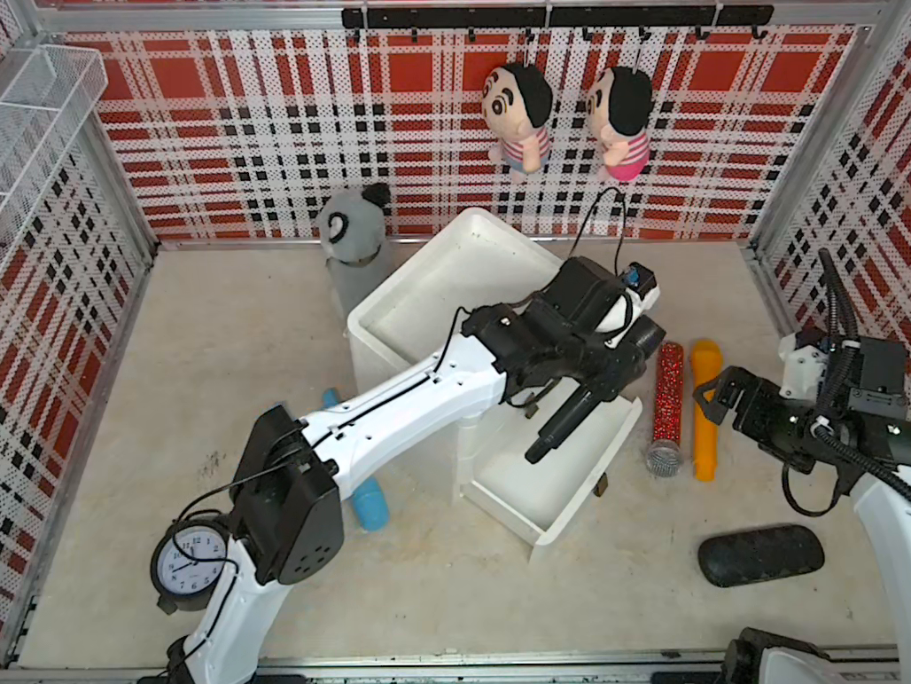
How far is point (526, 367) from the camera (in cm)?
58.8
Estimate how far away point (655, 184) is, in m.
1.202
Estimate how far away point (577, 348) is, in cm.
66.9
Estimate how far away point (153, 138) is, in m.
1.097
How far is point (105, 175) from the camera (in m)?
1.098
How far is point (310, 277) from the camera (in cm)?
119.1
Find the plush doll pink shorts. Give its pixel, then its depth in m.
(620, 103), 0.956 m
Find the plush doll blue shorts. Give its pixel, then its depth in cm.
(517, 98), 93.0 cm
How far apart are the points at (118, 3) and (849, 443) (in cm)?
102.5
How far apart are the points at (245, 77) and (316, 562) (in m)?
0.768
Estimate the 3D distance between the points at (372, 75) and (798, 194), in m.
0.767
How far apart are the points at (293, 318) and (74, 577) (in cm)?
51.6
